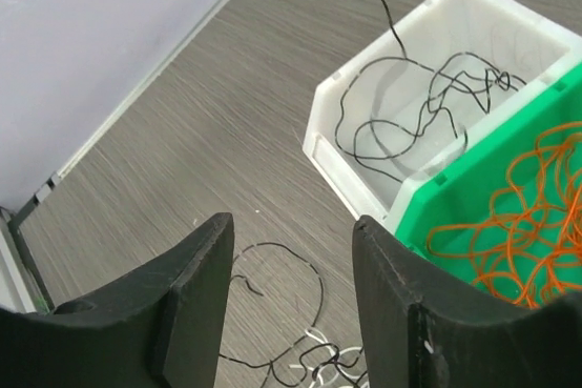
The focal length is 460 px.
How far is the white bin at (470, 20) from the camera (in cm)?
32.2
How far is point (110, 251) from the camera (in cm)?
47.3
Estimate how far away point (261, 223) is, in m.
0.41
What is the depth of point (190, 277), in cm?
9.0
